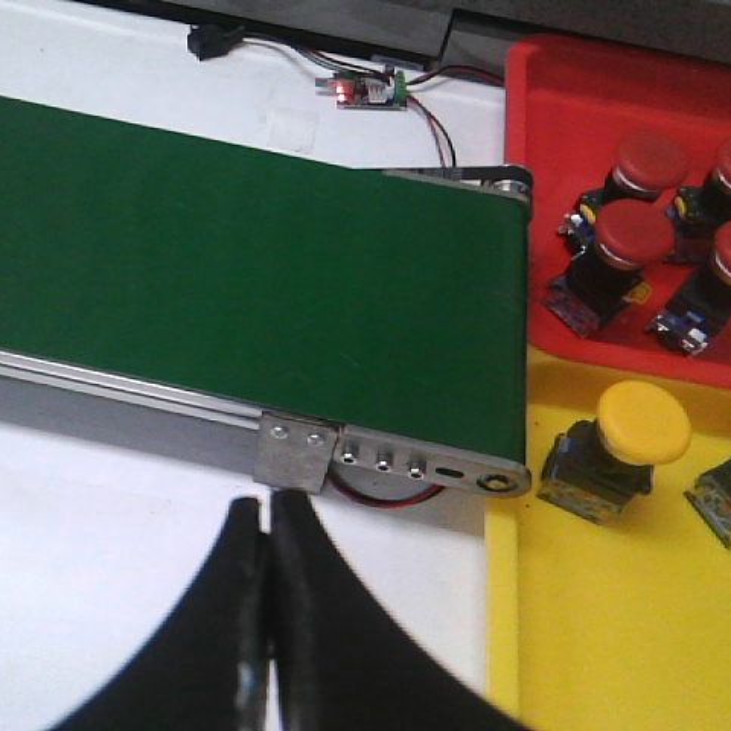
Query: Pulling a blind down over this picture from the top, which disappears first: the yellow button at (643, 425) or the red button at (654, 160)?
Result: The red button.
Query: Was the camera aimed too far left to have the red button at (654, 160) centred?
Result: Yes.
